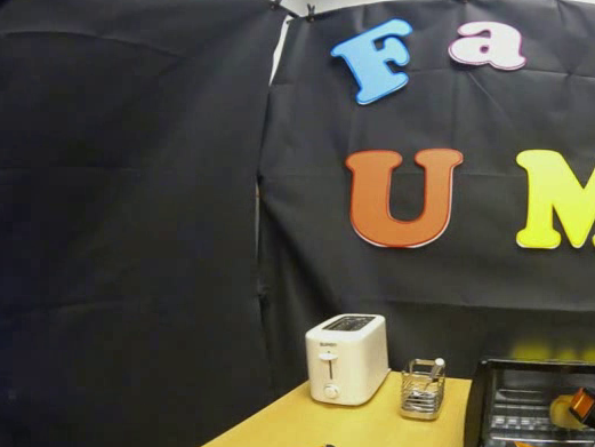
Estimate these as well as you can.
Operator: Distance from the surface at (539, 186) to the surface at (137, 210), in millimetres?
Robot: 934
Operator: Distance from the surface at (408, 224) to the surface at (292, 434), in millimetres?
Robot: 608
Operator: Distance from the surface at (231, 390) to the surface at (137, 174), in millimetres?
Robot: 667
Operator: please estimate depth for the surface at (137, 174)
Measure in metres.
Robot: 0.784
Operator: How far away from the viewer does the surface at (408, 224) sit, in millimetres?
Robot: 871
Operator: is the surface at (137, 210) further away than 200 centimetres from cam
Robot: no
